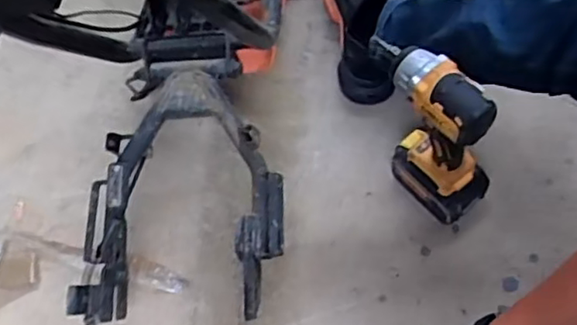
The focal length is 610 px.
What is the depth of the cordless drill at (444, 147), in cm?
76.4
